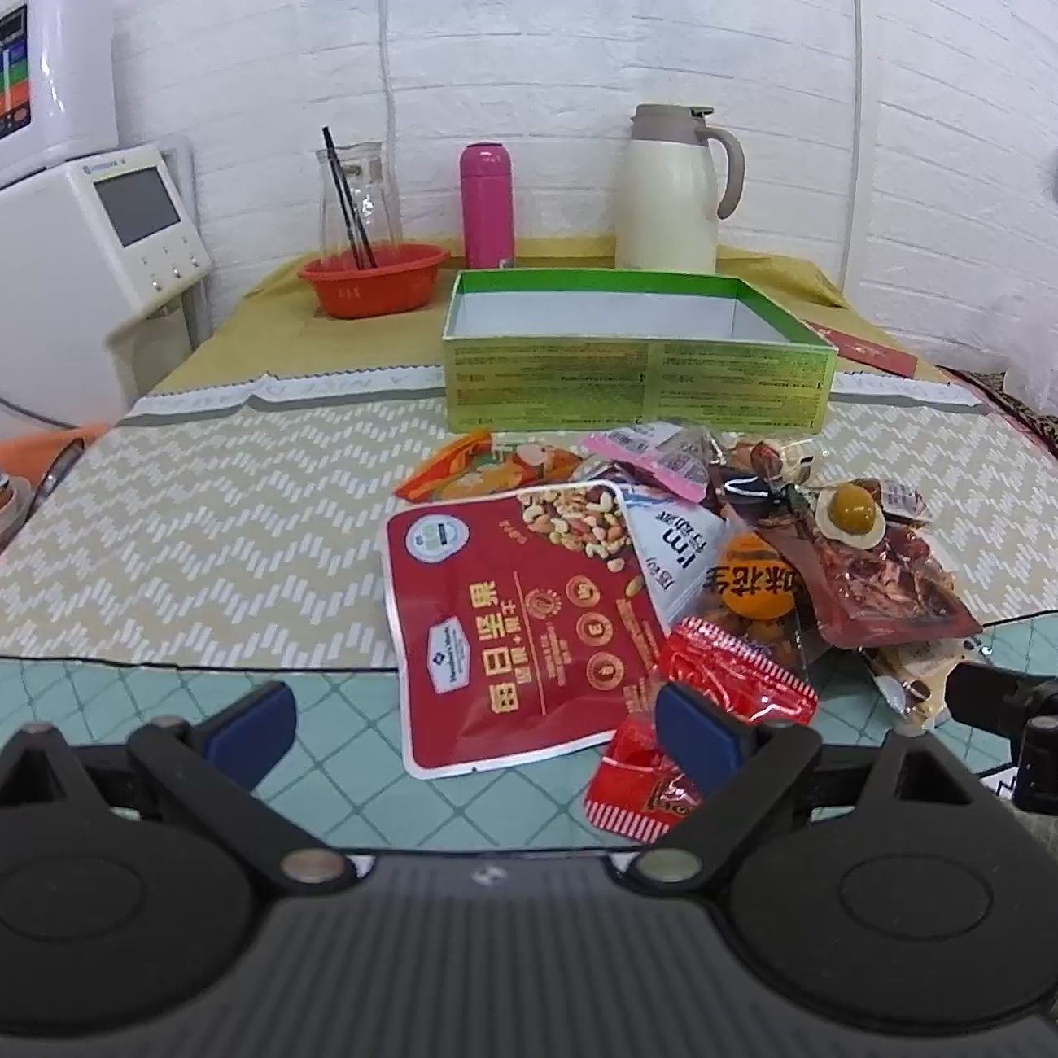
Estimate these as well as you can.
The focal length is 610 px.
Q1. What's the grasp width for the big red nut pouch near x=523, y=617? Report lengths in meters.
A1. 0.109 meters wide.

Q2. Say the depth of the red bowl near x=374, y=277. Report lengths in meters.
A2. That's 0.618 meters.

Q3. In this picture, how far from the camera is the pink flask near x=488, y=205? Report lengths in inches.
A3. Depth: 25.8 inches.

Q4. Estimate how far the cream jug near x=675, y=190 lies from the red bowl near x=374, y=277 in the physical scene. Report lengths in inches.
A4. roughly 14.5 inches

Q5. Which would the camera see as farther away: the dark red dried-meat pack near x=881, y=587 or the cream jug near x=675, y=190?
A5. The cream jug is the farther one.

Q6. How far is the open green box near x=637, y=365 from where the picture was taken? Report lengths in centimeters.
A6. About 38.0 centimeters from the camera.

